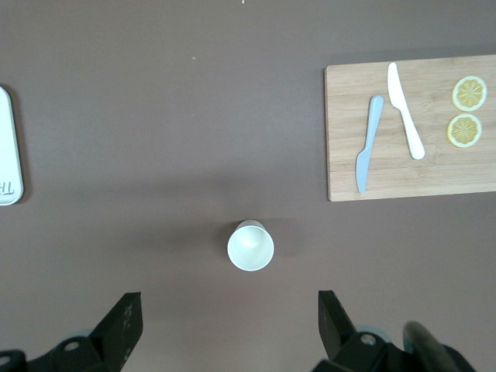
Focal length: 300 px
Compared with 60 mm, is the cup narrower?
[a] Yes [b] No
[b] No
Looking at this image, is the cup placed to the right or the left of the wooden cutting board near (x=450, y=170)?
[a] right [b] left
[b] left
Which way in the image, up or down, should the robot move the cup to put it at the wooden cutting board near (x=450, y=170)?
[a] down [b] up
[b] up
